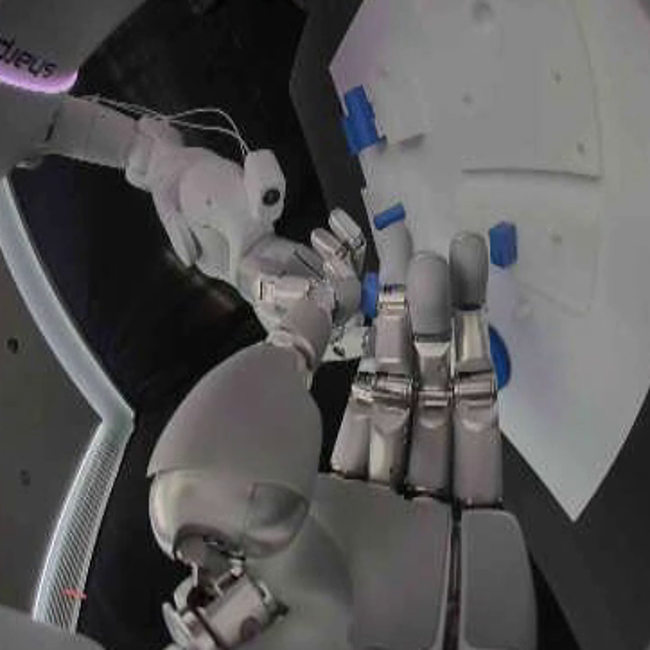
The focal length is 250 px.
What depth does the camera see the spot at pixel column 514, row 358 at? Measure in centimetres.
17.5
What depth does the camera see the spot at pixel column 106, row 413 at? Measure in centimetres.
114.5
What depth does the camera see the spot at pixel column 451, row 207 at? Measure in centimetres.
18.9
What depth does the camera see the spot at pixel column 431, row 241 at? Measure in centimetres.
24.1
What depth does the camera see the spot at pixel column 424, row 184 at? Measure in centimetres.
21.5
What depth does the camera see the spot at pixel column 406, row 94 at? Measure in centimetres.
17.0
